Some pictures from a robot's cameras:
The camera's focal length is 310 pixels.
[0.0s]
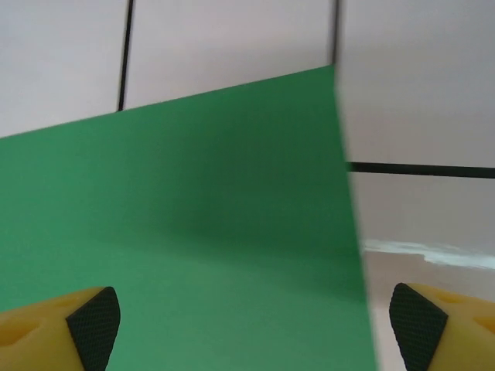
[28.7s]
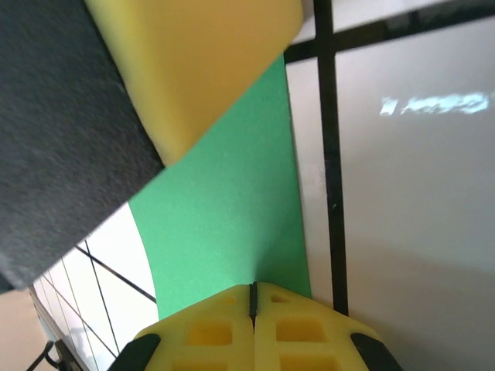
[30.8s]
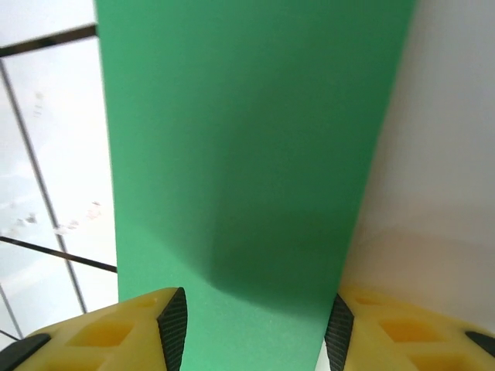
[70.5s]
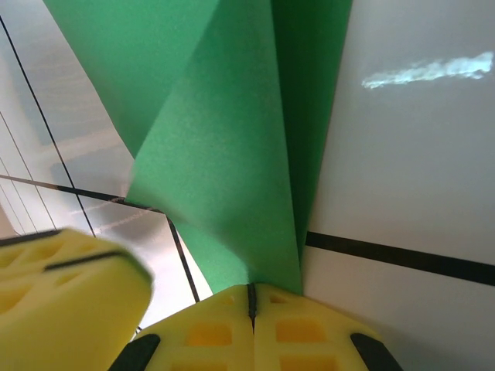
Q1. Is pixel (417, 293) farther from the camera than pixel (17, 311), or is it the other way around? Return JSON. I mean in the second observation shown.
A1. {"estimate": "pixel (17, 311)"}

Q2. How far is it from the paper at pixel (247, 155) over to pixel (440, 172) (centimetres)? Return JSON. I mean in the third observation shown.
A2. {"estimate_cm": 4.9}

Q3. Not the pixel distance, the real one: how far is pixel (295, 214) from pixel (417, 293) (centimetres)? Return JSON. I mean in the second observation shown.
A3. {"estimate_cm": 3.0}

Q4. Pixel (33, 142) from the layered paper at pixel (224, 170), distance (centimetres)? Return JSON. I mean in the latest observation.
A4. {"estimate_cm": 18.9}

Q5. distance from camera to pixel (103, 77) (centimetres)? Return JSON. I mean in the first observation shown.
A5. {"estimate_cm": 15.2}

